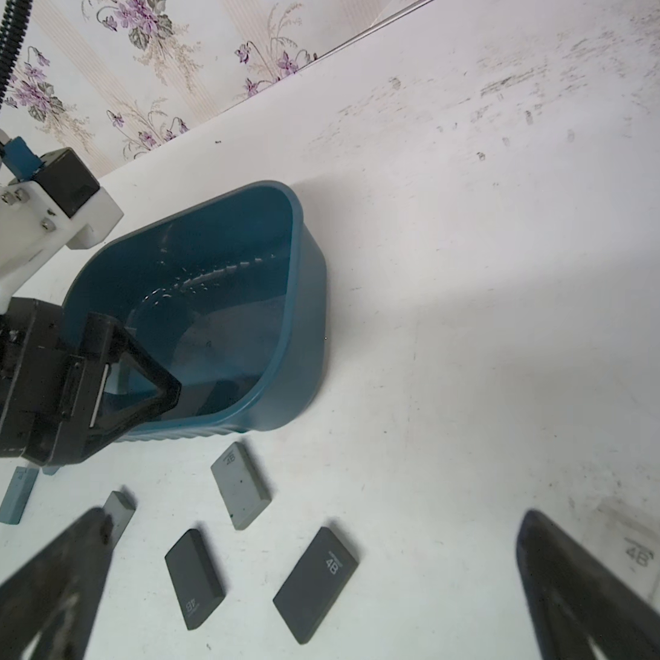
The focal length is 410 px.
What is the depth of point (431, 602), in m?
0.193
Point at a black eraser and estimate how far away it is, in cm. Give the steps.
Pixel: (324, 569)
Edges: (291, 571), (335, 599)
Size in pixels = √((335 − 291)² + (599 − 571)²) = 52 px
Actual size ≈ 2.6 cm
Distance from the camera = focal length × actual size / size in pixels = 410 × 2.6 / 52 = 20.5 cm
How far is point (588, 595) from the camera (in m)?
0.071
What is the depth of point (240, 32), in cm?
48.8
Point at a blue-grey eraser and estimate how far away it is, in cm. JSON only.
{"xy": [22, 483], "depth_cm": 37.6}
